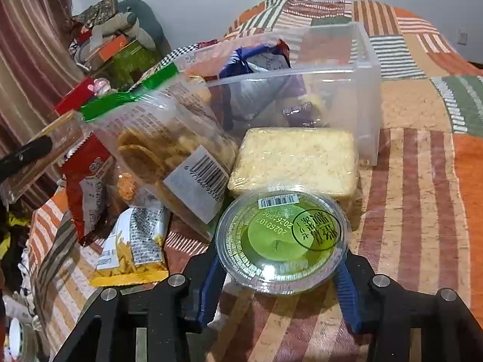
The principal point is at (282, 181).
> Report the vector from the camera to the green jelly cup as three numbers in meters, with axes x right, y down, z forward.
(0.001, 0.026, 0.096)
